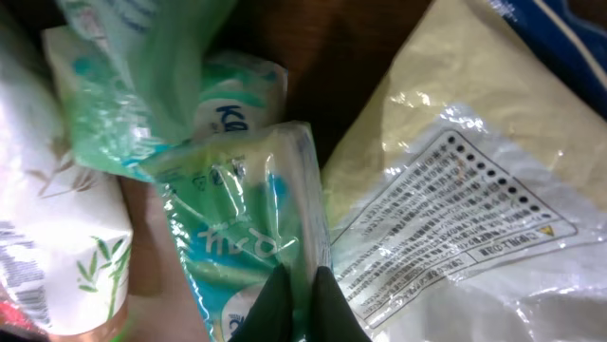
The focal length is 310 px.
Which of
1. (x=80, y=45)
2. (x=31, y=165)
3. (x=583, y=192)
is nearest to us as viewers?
(x=583, y=192)

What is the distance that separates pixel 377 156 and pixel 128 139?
78 mm

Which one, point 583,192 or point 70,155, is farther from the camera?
point 70,155

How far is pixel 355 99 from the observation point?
10.8 centimetres

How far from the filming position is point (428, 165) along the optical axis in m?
0.078

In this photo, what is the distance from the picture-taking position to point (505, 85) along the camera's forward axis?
62 mm

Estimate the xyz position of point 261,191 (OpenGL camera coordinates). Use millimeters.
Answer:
(-10, -5, -78)

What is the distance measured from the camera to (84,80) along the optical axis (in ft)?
0.302

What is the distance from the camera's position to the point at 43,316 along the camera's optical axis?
177 millimetres

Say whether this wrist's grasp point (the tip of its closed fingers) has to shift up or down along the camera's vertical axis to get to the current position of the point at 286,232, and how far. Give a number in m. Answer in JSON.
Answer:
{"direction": "up", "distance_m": 0.019}

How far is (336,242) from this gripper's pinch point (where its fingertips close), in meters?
0.017

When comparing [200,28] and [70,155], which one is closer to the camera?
[200,28]

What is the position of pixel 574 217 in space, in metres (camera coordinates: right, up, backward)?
(0.058, -0.010, -0.065)

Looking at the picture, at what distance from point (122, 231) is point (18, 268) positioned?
0.053 m

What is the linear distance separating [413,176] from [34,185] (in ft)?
0.455

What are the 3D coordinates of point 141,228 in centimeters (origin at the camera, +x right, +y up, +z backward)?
(-9.6, -3.5, -18.4)

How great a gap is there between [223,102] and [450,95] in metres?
0.065

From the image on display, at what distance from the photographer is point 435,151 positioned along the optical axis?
76 millimetres

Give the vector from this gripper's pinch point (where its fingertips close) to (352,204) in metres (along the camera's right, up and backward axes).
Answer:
(0.016, 0.024, 0.000)

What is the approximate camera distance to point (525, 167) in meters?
0.065

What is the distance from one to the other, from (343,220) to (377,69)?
5.0 centimetres

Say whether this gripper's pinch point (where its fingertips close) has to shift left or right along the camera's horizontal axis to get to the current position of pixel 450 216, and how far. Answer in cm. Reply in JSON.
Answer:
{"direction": "right", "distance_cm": 4.0}

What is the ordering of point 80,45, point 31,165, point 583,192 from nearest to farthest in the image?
point 583,192, point 80,45, point 31,165

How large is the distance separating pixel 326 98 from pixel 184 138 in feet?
0.166

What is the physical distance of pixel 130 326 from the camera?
0.272 meters

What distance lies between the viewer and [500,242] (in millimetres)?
79

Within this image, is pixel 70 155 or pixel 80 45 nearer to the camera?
pixel 80 45
